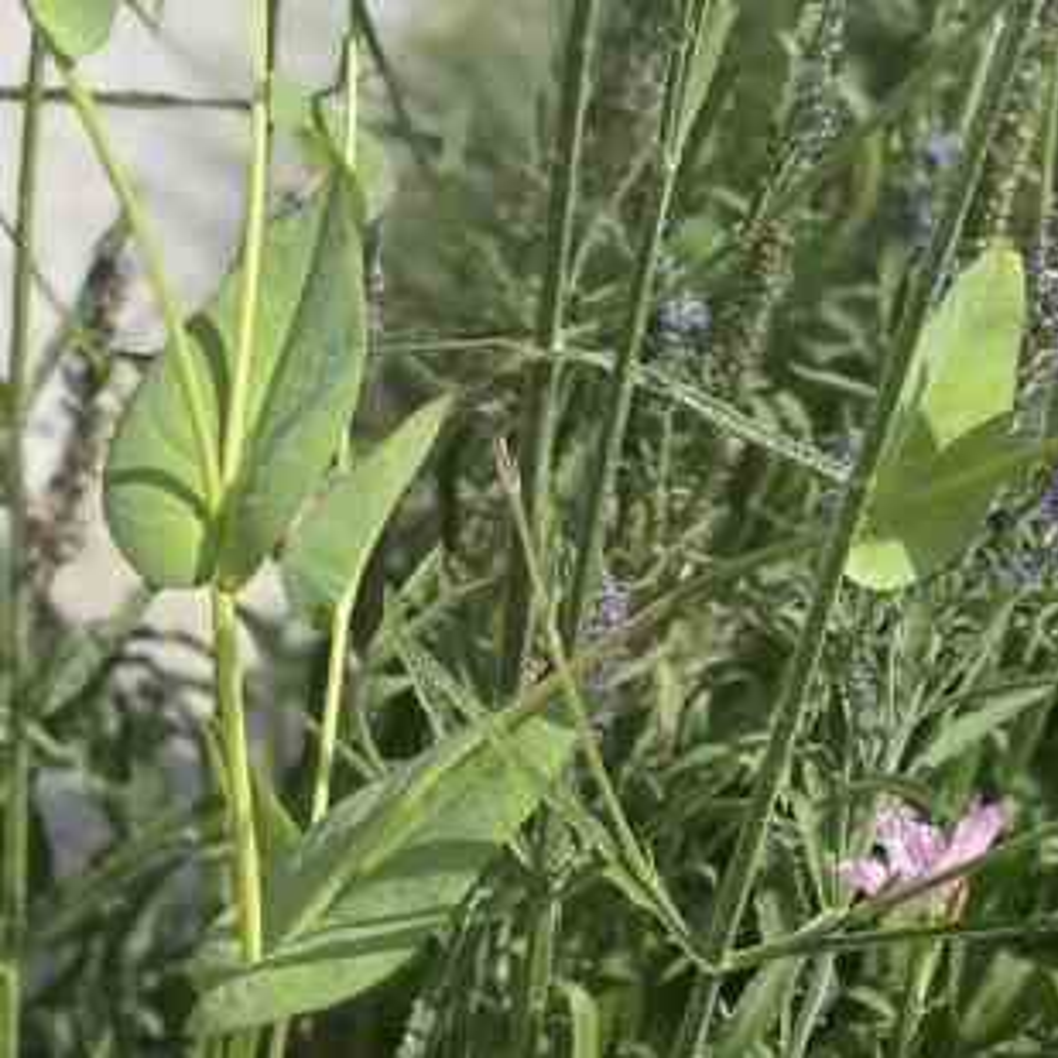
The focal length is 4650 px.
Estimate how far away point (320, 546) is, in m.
0.710
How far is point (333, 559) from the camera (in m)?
0.711
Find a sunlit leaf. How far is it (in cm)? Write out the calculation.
Location: (385, 871)
Endpoints: (200, 1032), (556, 717)
Size in the image = sqrt((556 - 200)^2 + (1032 - 717)^2) = 475 px
Actual size: about 7.3 cm
Depth = focal length * actual size / size in the image = 4650 * 7.3 / 475 = 71.5 cm
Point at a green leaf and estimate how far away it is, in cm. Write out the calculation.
Location: (275, 409)
Endpoints: (152, 583), (357, 196)
Size in the image = sqrt((357 - 152)^2 + (583 - 196)^2) = 438 px
Actual size: about 6.7 cm
Depth = focal length * actual size / size in the image = 4650 * 6.7 / 438 = 71.1 cm
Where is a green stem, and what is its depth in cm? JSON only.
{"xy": [998, 854], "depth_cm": 69.8}
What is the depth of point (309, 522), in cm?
71.1
